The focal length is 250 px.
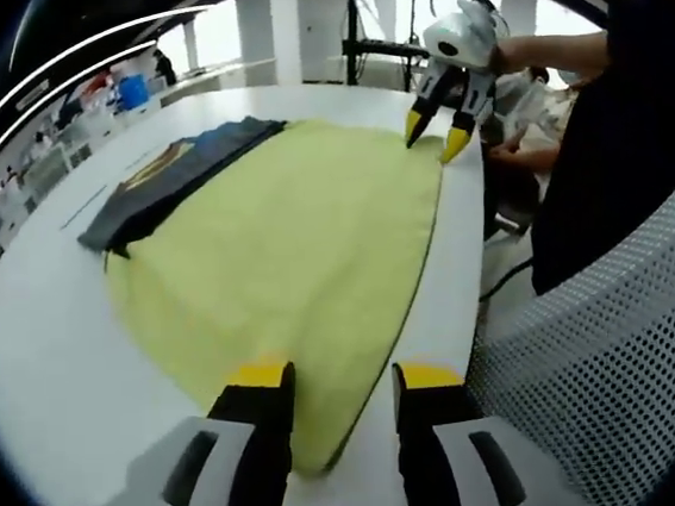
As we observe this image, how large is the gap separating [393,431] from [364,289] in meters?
0.083

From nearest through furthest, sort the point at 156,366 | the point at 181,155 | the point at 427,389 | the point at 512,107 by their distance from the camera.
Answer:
the point at 427,389 < the point at 156,366 < the point at 181,155 < the point at 512,107

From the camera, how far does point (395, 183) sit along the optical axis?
22.8 cm

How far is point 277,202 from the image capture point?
0.700 ft

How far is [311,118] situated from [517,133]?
100.6cm

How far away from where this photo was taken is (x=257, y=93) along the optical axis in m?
0.583

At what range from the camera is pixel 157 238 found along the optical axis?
19.0cm

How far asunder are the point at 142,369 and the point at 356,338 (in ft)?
0.456

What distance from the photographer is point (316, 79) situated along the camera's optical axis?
3.999 metres

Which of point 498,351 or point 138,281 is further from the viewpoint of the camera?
point 138,281

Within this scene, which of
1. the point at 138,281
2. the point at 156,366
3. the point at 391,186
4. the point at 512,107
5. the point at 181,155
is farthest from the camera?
the point at 512,107

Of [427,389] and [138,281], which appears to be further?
[138,281]

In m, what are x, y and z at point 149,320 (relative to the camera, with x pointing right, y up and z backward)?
(-0.128, -0.045, -0.132)

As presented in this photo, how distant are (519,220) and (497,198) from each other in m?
0.124

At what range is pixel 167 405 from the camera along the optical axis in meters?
0.100

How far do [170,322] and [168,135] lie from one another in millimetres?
505

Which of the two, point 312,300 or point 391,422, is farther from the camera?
point 312,300

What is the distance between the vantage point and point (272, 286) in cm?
15.4

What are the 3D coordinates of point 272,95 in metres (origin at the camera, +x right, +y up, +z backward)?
(-0.167, 0.398, -0.537)

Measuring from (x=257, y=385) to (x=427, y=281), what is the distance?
0.116 m

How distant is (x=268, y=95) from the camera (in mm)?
544

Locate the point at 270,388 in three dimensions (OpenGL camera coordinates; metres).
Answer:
(-0.025, -0.050, -0.081)

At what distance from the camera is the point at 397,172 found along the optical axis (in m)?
0.244
